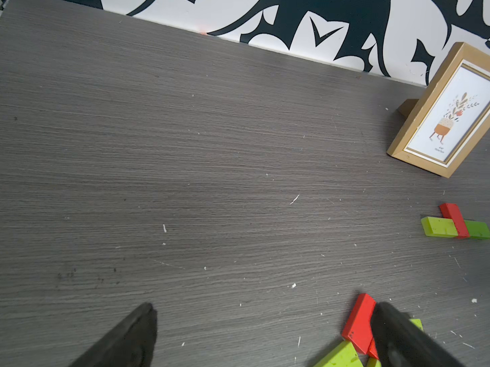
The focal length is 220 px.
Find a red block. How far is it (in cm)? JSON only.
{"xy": [356, 332], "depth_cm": 27.3}
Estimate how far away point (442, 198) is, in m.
0.450
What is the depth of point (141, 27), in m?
0.419
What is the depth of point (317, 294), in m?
0.295
